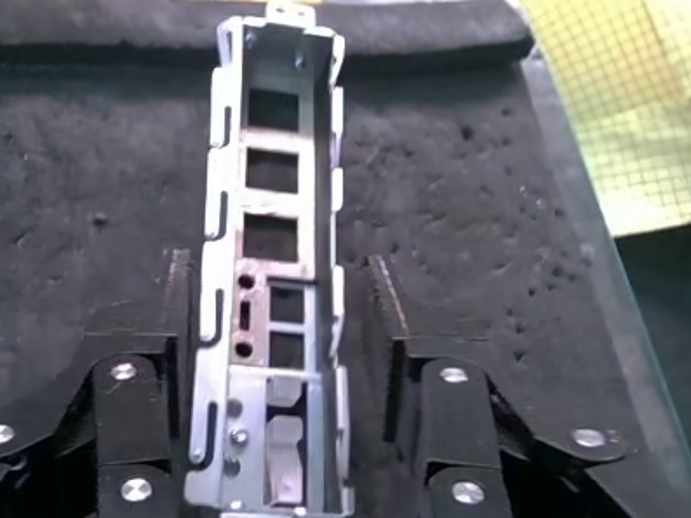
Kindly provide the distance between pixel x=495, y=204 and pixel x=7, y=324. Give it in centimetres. about 13.8 centimetres
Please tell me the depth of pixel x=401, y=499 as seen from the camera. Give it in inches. about 7.0 inches
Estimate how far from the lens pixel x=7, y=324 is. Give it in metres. about 0.169 metres
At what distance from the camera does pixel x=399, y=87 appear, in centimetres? about 23.8 centimetres
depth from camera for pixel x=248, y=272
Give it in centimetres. about 15.5 centimetres
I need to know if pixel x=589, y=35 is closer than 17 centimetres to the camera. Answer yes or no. no
